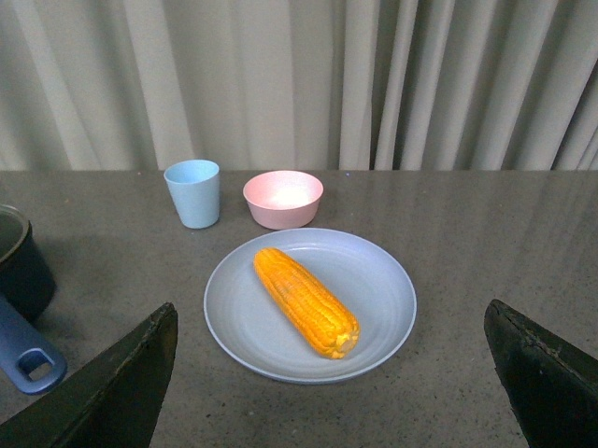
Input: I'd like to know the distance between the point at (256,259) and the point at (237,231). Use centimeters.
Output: That's roughly 12.3 cm.
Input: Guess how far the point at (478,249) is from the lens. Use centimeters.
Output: I'd say 51.7 cm.
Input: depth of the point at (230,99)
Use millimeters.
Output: Somewhere near 679 mm.
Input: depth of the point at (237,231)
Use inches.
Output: I'd say 21.7 in.
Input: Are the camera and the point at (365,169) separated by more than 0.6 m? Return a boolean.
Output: true
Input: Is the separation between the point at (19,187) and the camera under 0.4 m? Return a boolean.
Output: false
